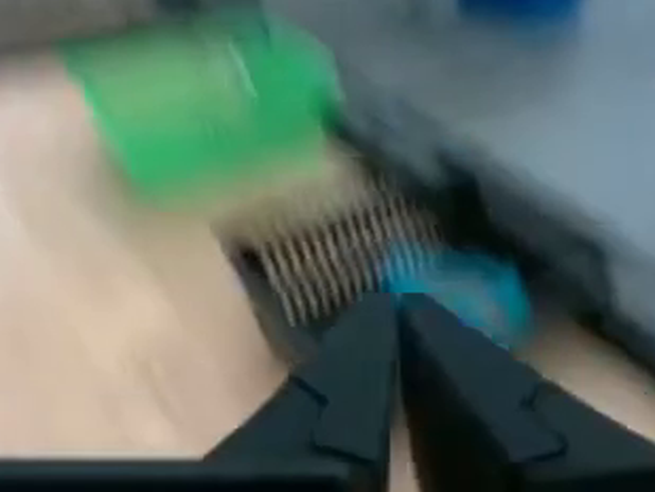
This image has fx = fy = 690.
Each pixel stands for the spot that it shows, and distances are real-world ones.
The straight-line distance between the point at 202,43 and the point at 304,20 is 278.9 centimetres.
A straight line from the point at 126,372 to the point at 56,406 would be 3.3 centimetres long.
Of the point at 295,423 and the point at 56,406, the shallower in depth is the point at 295,423.
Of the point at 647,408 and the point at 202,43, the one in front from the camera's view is the point at 647,408.
